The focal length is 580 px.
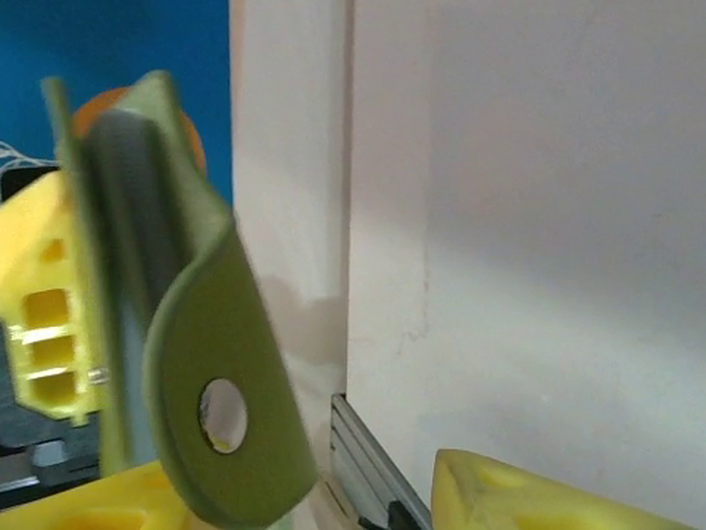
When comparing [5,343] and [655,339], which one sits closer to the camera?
[5,343]

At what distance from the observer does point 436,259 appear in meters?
0.471

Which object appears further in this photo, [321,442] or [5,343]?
[321,442]

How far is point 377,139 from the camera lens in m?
0.578

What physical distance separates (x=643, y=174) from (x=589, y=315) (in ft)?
0.258

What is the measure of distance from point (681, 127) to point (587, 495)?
224mm

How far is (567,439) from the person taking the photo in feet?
1.077

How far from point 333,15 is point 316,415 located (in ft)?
1.633

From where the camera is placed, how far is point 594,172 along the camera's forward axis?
0.983 ft

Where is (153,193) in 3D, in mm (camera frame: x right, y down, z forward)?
(-34, -12, 97)

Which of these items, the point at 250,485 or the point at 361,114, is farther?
the point at 361,114

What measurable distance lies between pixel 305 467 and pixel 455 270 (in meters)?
0.355

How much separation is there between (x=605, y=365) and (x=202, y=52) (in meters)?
0.521

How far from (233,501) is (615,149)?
0.869ft

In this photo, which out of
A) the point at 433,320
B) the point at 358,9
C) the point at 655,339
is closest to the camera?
the point at 655,339

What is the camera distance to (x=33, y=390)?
142 mm

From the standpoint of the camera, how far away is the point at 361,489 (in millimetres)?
672

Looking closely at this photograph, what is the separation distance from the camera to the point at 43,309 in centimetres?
13.7

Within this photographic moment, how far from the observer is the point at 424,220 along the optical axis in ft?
1.602

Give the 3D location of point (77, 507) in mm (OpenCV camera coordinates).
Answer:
(-34, 30, 70)

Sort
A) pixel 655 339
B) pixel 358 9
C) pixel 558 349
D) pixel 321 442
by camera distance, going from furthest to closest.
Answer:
pixel 321 442 → pixel 358 9 → pixel 558 349 → pixel 655 339

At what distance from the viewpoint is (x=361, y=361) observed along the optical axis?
2.152 ft

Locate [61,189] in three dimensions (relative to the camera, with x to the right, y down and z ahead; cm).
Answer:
(-6.9, -1.8, 13.2)
